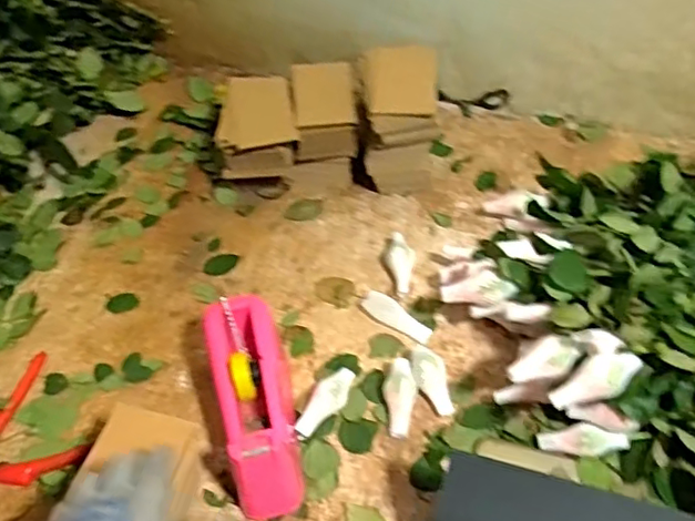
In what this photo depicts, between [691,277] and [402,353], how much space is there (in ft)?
1.068

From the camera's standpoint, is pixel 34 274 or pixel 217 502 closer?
pixel 217 502

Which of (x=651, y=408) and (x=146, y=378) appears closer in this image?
(x=651, y=408)

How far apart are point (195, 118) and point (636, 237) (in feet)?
2.286

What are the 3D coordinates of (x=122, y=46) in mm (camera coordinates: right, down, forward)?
(-387, -370, 1140)

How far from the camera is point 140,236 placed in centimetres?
90.4

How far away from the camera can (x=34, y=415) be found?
0.724m

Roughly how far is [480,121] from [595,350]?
54.4cm

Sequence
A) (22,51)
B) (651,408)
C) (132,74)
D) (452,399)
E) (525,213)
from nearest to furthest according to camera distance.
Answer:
(651,408) < (452,399) < (525,213) < (22,51) < (132,74)

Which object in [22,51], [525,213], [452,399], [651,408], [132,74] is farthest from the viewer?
[132,74]

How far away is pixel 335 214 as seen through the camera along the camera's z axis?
3.008 feet

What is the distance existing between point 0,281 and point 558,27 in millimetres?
860

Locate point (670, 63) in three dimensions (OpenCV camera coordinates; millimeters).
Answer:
(452, -276, 897)

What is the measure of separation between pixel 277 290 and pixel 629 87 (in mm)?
597

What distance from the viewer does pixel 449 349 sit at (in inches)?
30.03

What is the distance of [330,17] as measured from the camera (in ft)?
3.378

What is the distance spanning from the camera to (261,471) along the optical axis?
23.03 inches

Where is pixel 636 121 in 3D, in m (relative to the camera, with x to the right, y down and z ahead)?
(0.447, -0.215, 0.991)

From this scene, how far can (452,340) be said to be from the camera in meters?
0.770

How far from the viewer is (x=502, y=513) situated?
60.8 centimetres

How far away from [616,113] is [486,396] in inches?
21.14

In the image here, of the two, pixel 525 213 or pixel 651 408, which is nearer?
pixel 651 408

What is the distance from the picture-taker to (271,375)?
660 millimetres
